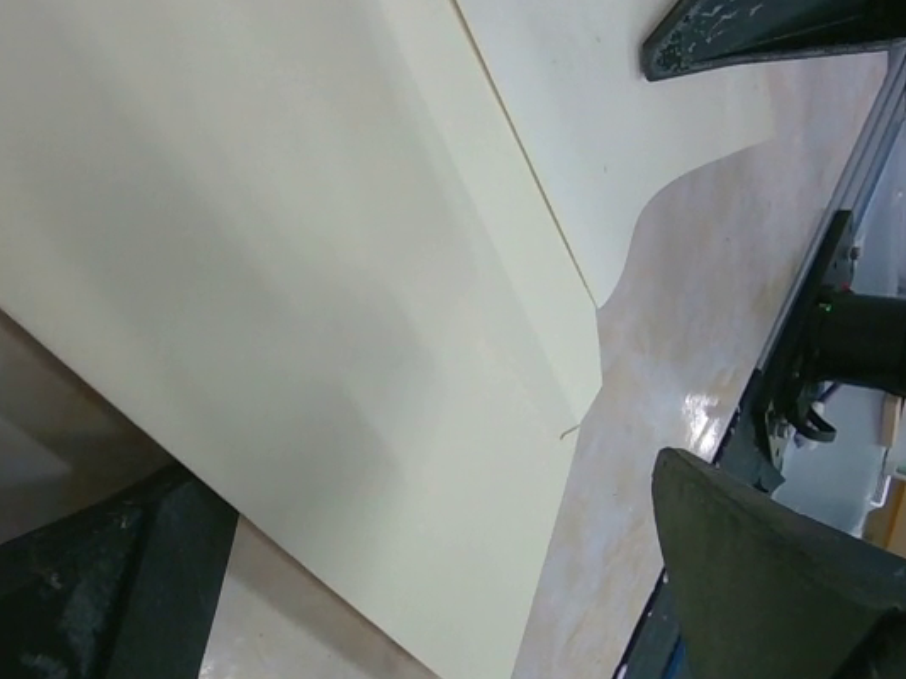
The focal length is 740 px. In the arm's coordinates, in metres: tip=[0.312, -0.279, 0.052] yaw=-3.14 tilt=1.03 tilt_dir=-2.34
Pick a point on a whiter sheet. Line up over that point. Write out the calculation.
Whiter sheet: at (195, 151)
Going straight down, the gripper lands at: (317, 433)
Error right in the image ≈ -0.030 m
Error up in the image ≈ 0.061 m
Image right, in the arm's axes = (cos(yaw), sin(yaw)) = (cos(-3.14), sin(-3.14)) = (-1.000, -0.002)
Image up, in the arm's axes = (-sin(yaw), cos(yaw)) = (0.002, -1.000)
Move = error right · image right + error up · image up = -0.030 · (-1.000, -0.002) + 0.061 · (0.002, -1.000) = (0.030, -0.061) m
Target = tip + move = (0.312, -0.279) + (0.030, -0.061) = (0.342, -0.340) m
Distance to move = √(0.030² + (-0.061)²) = 0.068 m
Lined up before moving (within 0.02 m)? 0.068 ≥ 0.02, so no
